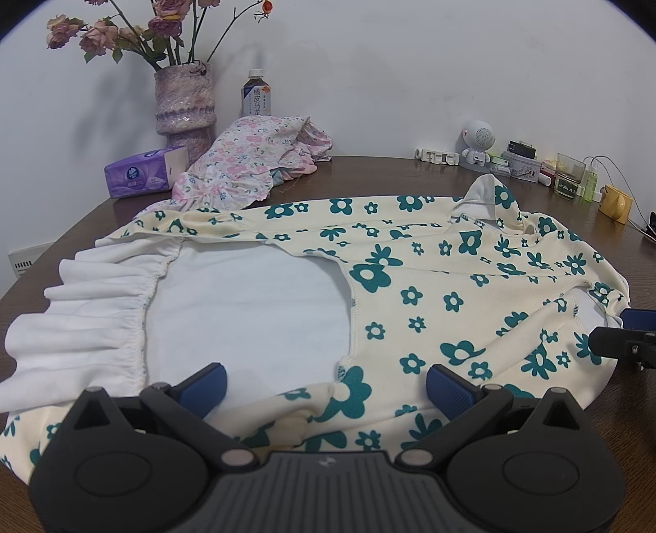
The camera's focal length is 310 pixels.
How far off is point [81, 311] from whoever took this picture?
=> Around 183 mm.
When you look at this picture and think about how far things are from the camera, which would you say is nearer, point [91, 149] or point [392, 292]?
=> Point [392, 292] is in front.
For my depth test, please say which of point [246, 399] and point [95, 226] is the farther object.
=> Point [95, 226] is deeper.
Estimate the distance from the camera to point [369, 235].
=> The depth is 287 mm.
If you stretched a string from point [392, 292] straight to point [81, 311], how long would it be?
=> It's about 240 mm.
